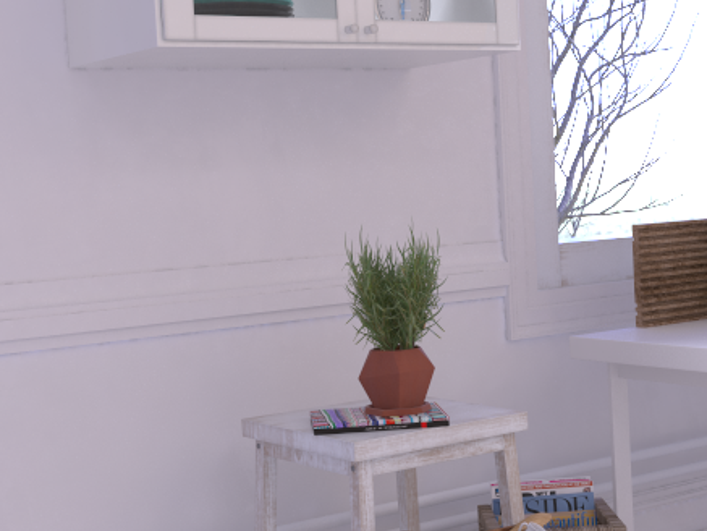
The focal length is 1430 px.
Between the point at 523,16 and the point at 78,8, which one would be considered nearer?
the point at 78,8

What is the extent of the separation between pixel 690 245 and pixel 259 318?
1.04 metres

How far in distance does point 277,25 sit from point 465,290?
97 cm

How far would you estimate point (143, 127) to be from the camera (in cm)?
289

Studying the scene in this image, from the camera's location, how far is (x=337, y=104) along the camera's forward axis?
3152 millimetres

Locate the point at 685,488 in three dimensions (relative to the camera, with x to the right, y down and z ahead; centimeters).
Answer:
(88, 59, 378)

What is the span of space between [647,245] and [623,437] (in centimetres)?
44

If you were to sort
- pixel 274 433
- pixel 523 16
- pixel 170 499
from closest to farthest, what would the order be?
pixel 274 433
pixel 170 499
pixel 523 16

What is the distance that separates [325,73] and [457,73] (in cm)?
36

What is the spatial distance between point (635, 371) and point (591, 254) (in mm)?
555

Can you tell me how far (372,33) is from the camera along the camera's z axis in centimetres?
269

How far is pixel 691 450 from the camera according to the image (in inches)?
150

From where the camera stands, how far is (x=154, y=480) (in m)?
2.92

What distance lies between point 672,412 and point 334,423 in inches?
57.5

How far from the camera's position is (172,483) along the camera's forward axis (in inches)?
116

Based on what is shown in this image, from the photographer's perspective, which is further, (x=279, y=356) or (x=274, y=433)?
(x=279, y=356)

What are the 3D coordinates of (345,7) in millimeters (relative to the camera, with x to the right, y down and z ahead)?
(-15, -482, 2684)

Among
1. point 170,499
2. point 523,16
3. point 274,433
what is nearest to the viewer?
point 274,433

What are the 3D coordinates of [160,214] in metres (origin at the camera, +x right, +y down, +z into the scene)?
(-0.39, -0.10, 2.92)

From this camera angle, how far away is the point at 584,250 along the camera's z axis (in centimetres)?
362

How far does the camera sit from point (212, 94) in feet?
9.77

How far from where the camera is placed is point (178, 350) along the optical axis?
2944 mm
